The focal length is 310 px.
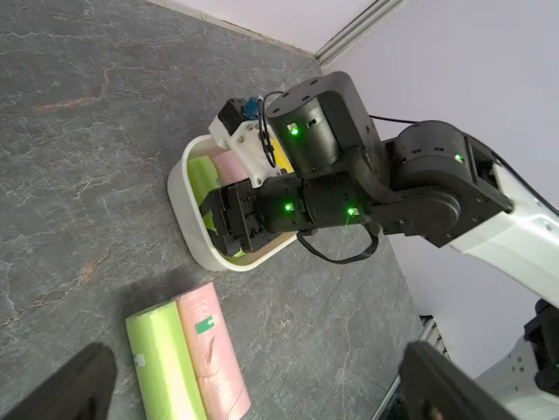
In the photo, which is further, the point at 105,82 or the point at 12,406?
the point at 105,82

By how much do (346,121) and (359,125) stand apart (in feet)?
0.038

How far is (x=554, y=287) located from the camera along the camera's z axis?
25.9 centimetres

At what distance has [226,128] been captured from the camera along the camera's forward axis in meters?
0.314

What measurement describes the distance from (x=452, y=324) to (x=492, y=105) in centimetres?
49.4

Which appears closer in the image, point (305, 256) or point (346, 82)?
point (346, 82)

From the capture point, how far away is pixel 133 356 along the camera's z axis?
295 mm

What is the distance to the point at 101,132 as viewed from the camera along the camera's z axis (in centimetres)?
34.2

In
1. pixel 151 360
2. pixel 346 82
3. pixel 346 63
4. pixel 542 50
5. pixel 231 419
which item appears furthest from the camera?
pixel 346 63

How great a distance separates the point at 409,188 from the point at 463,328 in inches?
29.38

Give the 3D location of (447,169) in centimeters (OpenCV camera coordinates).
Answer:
(10.7, -2.5, 21.0)

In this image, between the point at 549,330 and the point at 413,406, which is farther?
the point at 549,330

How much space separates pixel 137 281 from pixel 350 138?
0.854 ft

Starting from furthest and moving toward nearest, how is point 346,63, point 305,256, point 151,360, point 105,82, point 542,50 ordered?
point 346,63 → point 542,50 → point 305,256 → point 105,82 → point 151,360

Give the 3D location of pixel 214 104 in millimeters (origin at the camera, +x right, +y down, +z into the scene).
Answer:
(-109, -166, 498)

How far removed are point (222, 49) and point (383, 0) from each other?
477 mm

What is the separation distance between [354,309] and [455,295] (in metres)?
0.350

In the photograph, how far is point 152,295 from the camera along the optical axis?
33.8 cm

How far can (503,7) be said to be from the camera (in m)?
0.661

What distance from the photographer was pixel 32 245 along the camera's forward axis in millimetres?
267

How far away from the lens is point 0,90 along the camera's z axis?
0.277 meters

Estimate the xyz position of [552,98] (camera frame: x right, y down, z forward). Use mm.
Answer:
(533, -208, 646)

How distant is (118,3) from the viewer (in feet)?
1.340
